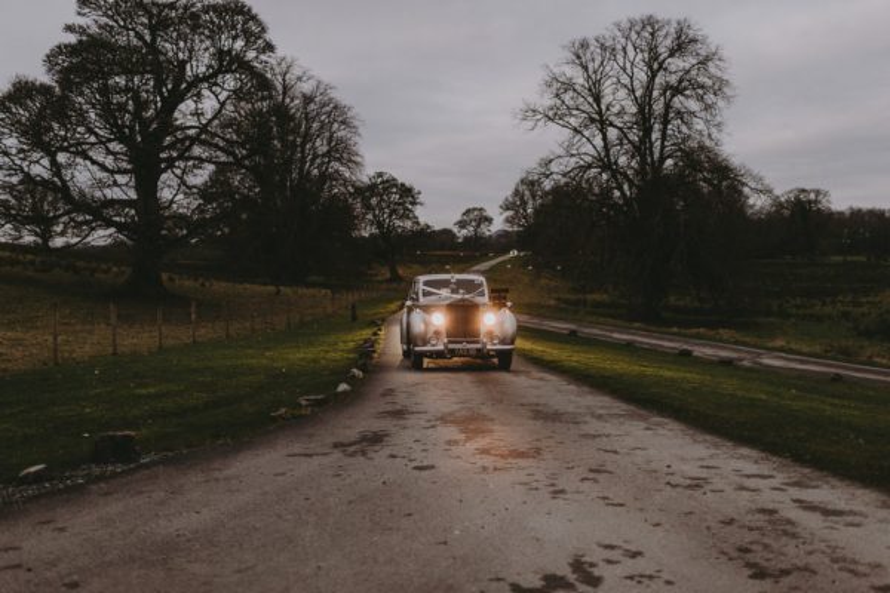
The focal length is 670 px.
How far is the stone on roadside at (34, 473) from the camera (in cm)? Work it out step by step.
Edge pixels: (17, 477), (47, 470)
Physical span: about 33.4 cm
Span in the image = sqrt((47 - 17)^2 + (477 - 470)^2) = 31 px
Depth = focal length * physical span / span in the image = 670 * 33.4 / 31 = 721.9 cm
